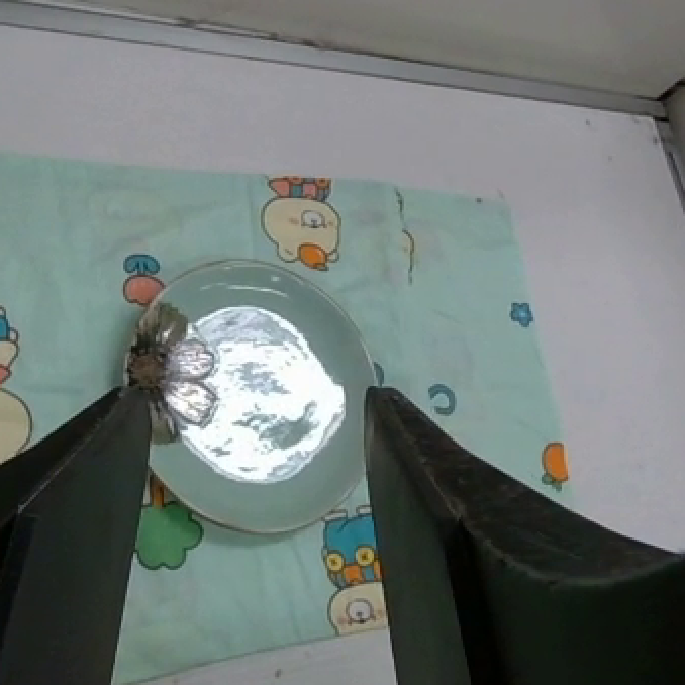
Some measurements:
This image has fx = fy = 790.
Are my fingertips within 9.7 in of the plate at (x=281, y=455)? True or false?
false
